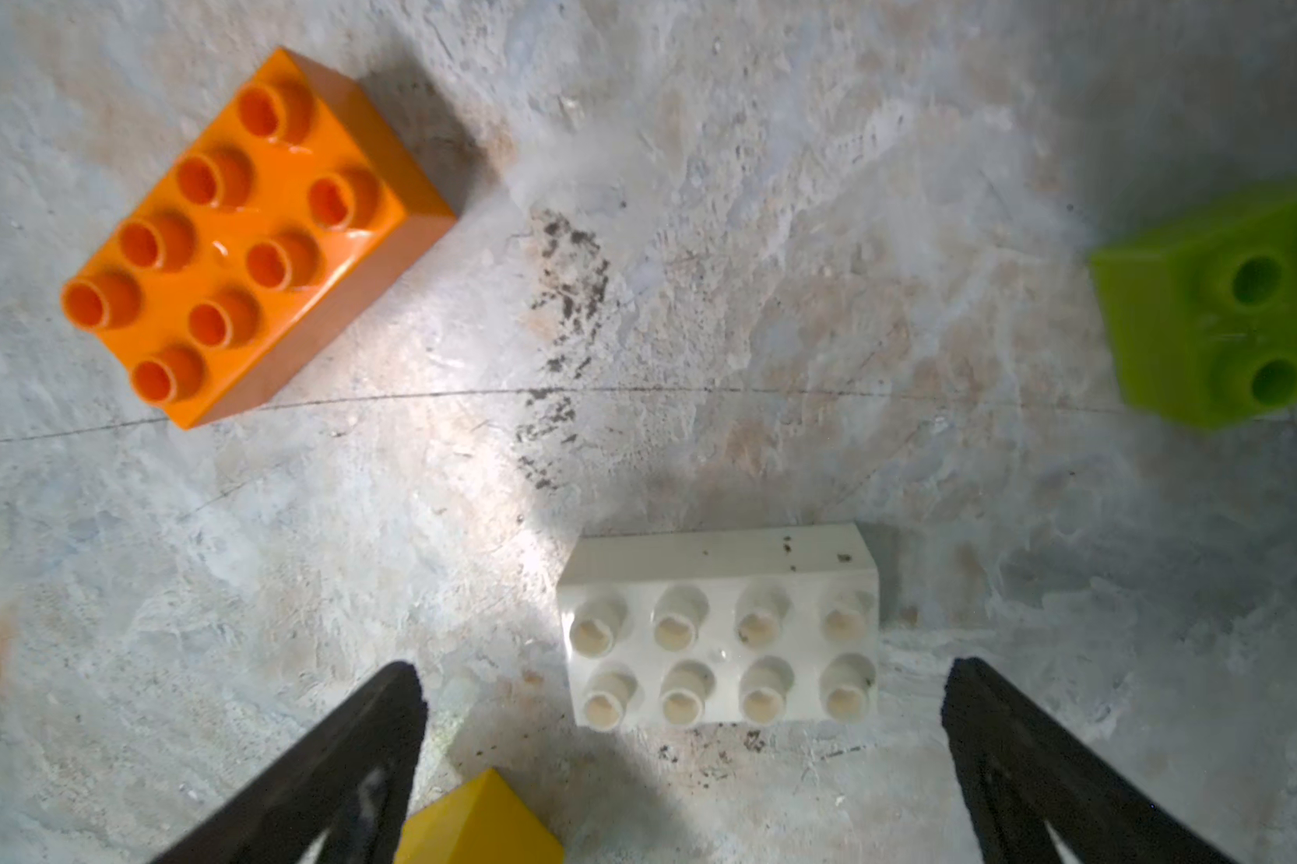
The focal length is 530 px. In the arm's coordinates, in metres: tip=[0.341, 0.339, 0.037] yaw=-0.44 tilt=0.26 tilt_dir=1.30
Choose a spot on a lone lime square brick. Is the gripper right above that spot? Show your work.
Lone lime square brick: pixel (1256, 301)
Spot straight below the gripper: (680, 646)
Gap right in the image ≈ 0.091 m
Gap up in the image ≈ 0.066 m
Image right, in the arm's axes = (cos(yaw), sin(yaw)) = (cos(-0.44), sin(-0.44)) = (0.905, -0.426)
Image up, in the arm's axes = (-sin(yaw), cos(yaw)) = (0.426, 0.905)
Move = gap right · image right + gap up · image up = 0.091 · (0.905, -0.426) + 0.066 · (0.426, 0.905) = (0.110, 0.021) m
New position = tip + move = (0.341, 0.339) + (0.110, 0.021) = (0.451, 0.360) m
Length of the move = √(0.110² + 0.021²) = 0.112 m
Lined up (within 0.02 m)? 0.112 ≥ 0.02, so no
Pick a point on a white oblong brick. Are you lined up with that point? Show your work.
White oblong brick: pixel (722, 633)
Spot straight below the gripper: (680, 646)
Gap right in the image ≈ 0.009 m
Gap up in the image ≈ 0.002 m
Image right, in the arm's axes = (cos(yaw), sin(yaw)) = (cos(-0.44), sin(-0.44)) = (0.905, -0.426)
Image up, in the arm's axes = (-sin(yaw), cos(yaw)) = (0.426, 0.905)
Move = gap right · image right + gap up · image up = 0.009 · (0.905, -0.426) + 0.002 · (0.426, 0.905) = (0.009, -0.002) m
New position = tip + move = (0.341, 0.339) + (0.009, -0.002) = (0.350, 0.337) m
Length of the move = √(0.009² + (-0.002)²) = 0.009 m
Lined up (within 0.02 m)? 0.009 < 0.02, so yes
